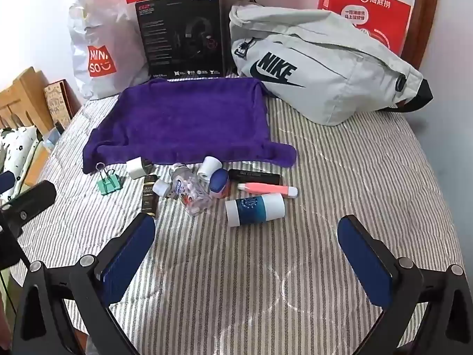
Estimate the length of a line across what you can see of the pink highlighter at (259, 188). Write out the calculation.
Real size ≈ 8.8 cm
Edges: (238, 186), (297, 192)
Size in the image = sqrt((297 - 238)^2 + (192 - 186)^2) = 59 px
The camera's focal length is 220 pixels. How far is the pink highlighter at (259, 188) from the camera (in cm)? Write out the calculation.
Depth = focal length * real size / size in the image = 220 * 8.8 / 59 = 32.8 cm
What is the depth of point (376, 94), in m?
0.320
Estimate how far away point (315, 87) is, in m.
0.361
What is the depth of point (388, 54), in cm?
28.7
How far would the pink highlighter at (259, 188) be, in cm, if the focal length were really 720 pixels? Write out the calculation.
Depth = focal length * real size / size in the image = 720 * 8.8 / 59 = 107.4 cm
